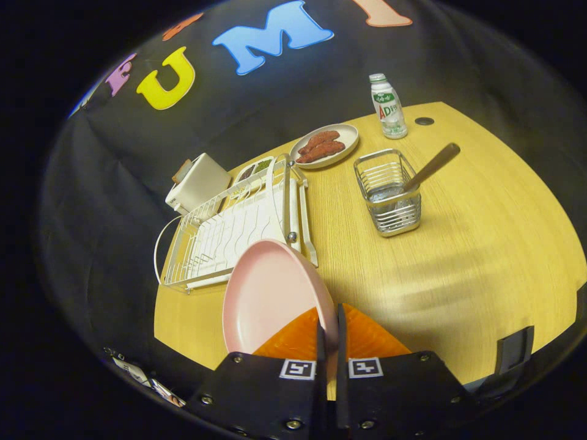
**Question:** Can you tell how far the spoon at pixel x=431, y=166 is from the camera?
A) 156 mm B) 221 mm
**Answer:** A

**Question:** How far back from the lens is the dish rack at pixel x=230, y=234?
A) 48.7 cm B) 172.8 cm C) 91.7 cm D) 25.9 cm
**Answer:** A

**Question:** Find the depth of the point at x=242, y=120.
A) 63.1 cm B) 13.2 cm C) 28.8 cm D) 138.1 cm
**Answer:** A

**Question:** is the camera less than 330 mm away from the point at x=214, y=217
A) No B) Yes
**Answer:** A

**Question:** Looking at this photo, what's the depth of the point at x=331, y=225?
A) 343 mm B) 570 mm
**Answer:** A

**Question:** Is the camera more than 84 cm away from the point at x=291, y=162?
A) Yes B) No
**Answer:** B

